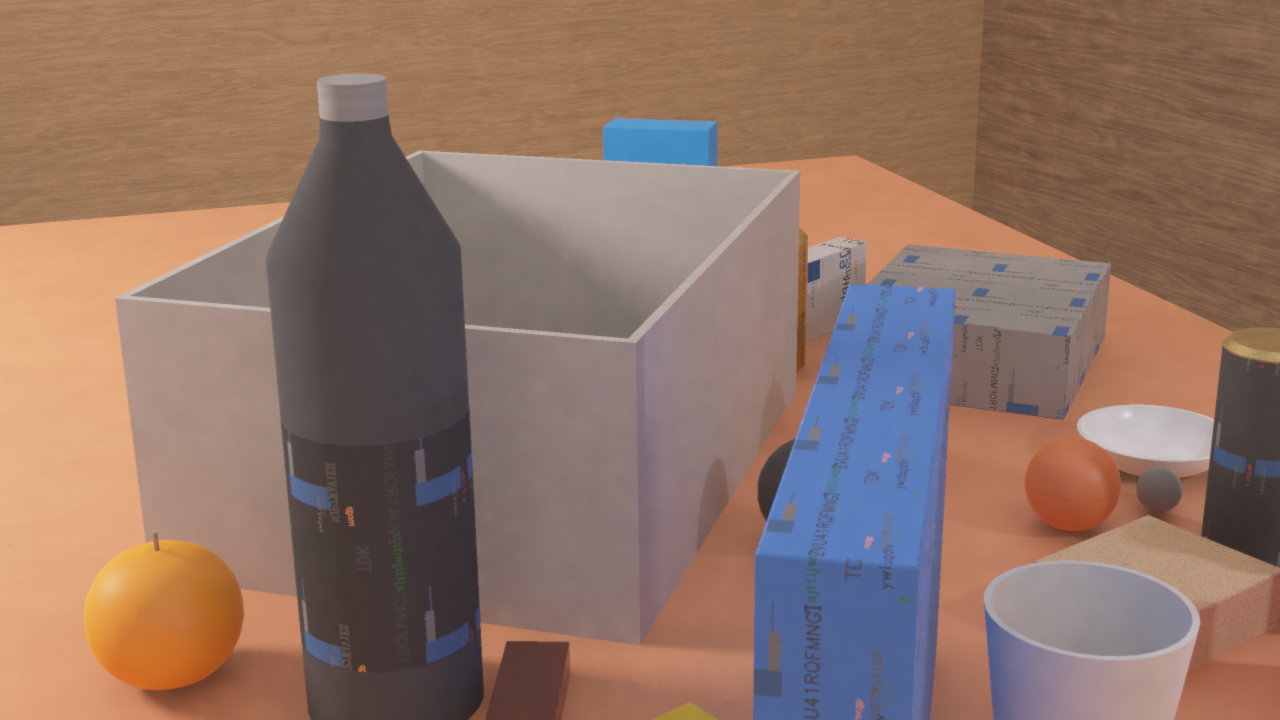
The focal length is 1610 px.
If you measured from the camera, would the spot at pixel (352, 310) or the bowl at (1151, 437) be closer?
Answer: It's the spot at pixel (352, 310).
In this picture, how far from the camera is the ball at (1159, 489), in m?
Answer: 0.992 m.
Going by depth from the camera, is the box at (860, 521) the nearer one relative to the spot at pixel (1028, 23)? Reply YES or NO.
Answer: YES
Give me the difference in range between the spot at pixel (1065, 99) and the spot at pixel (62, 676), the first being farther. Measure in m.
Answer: Something like 3.245 m.
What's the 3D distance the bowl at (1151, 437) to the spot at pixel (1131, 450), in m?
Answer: Roughly 0.025 m.
